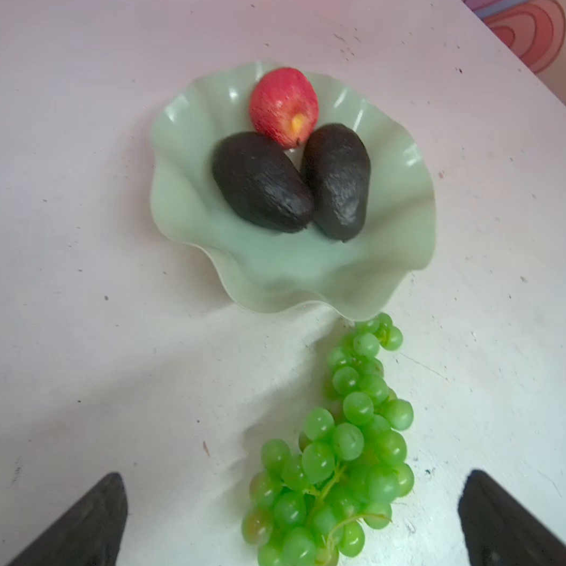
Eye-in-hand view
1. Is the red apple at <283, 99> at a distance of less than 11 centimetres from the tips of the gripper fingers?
nope
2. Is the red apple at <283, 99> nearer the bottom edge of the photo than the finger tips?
nope
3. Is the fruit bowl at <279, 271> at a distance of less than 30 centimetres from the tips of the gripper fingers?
yep
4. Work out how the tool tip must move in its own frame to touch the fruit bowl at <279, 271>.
0.6 centimetres left, 3.3 centimetres down, 21.4 centimetres forward
